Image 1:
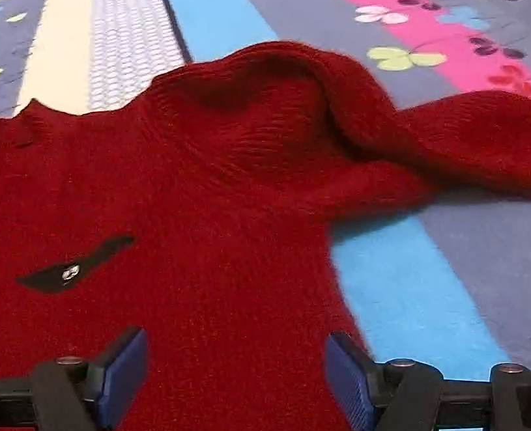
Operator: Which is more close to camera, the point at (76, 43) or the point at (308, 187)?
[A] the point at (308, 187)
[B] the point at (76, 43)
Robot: A
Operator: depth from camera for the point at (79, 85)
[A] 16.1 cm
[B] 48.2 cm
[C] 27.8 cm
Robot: B
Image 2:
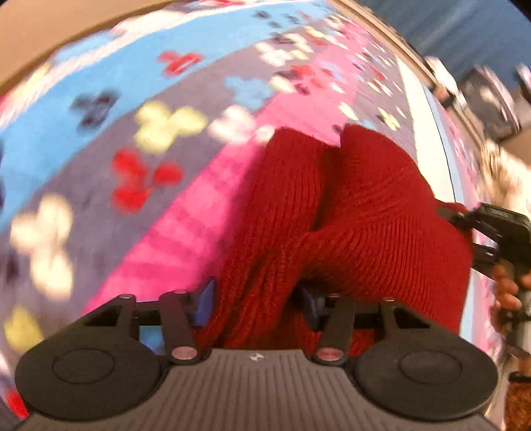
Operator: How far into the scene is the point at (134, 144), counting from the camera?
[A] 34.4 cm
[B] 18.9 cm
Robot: B
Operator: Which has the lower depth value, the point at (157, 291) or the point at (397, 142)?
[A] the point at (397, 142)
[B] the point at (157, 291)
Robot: B
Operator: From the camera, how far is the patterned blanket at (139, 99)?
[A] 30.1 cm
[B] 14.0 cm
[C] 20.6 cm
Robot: C
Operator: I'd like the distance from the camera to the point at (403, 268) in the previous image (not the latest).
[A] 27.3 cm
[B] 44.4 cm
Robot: A
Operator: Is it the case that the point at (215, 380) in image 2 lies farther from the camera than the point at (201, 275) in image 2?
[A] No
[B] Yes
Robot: A
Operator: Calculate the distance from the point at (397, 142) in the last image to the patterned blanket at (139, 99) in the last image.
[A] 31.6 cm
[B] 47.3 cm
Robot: B
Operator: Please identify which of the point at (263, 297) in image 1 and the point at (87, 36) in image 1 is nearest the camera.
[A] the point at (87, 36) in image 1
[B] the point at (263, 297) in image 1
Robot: B
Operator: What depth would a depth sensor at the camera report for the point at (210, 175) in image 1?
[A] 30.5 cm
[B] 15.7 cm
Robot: A
